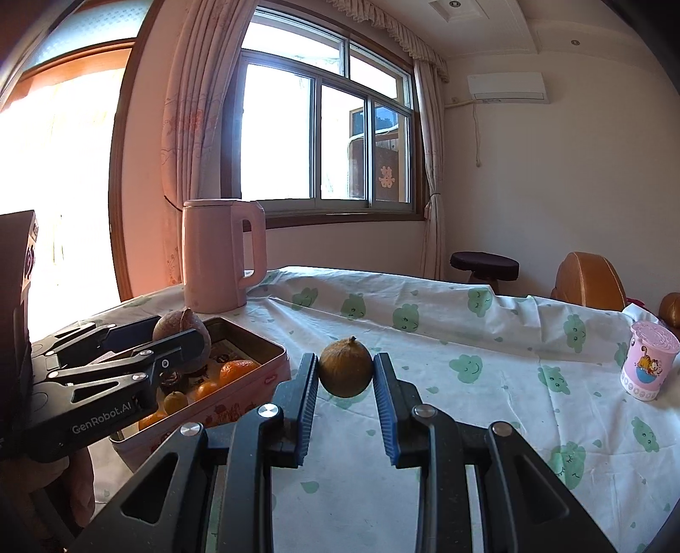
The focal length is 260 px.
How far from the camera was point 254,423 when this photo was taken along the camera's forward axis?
71 mm

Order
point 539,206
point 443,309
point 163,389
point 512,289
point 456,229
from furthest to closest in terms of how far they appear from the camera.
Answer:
point 456,229 > point 512,289 > point 539,206 > point 443,309 > point 163,389

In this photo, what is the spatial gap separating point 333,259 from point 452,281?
130.0 cm

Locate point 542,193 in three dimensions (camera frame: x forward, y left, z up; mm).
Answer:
(1673, -1763, 878)

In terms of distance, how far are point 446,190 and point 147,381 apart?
2.740 metres

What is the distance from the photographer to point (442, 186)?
2188 millimetres

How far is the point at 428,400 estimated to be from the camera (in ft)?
0.802

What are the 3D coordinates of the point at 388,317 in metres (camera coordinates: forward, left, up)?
(0.417, -0.073, -0.040)

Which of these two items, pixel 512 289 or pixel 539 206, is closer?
pixel 539 206

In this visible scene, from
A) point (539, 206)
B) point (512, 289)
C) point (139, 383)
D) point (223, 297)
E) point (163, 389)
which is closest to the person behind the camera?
point (139, 383)

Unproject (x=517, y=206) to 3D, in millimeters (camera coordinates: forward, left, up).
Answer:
(1889, -1578, 784)

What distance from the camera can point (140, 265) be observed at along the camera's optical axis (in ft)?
2.869

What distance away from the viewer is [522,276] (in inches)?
78.33

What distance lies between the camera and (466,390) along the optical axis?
254mm

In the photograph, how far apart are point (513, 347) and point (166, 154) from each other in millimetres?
1240

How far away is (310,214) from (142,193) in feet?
3.106

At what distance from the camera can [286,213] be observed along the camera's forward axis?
1.394 m

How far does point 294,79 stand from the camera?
121.4 cm

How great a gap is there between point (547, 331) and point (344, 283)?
358mm

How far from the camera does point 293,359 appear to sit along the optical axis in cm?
32.1

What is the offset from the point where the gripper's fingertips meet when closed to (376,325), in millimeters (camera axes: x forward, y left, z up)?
(277, -52, -15)

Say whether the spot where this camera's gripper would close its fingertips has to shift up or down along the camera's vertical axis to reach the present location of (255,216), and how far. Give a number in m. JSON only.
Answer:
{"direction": "up", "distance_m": 0.175}

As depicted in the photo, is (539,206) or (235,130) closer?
(235,130)

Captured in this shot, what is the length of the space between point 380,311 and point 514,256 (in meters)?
2.231

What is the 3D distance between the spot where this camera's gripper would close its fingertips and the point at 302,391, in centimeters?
4.2

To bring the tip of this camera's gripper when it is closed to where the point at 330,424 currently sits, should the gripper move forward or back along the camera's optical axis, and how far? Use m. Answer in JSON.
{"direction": "forward", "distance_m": 0.088}

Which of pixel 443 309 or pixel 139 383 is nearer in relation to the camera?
pixel 139 383
